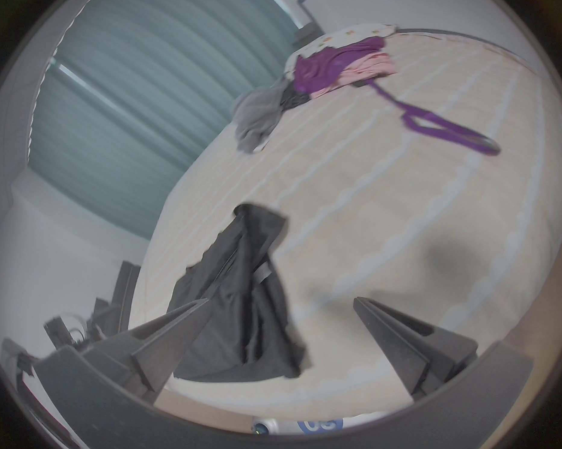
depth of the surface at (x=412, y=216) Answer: About 11.7 cm from the camera.
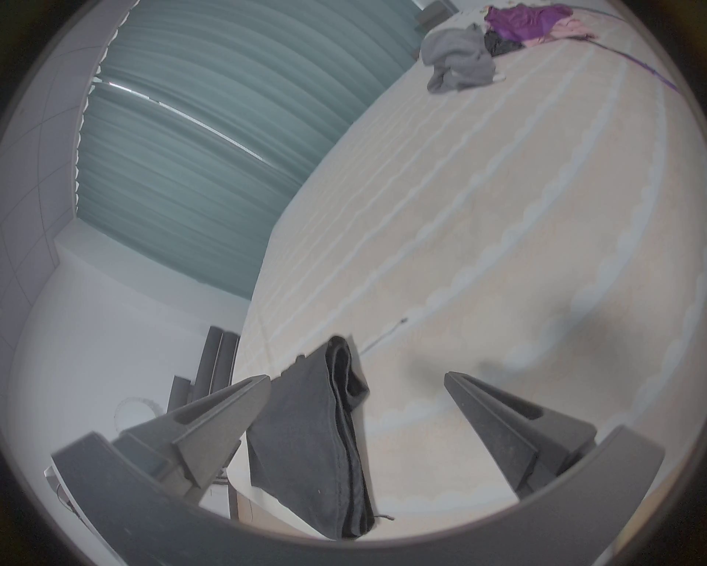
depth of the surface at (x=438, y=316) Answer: About 15.5 cm from the camera.
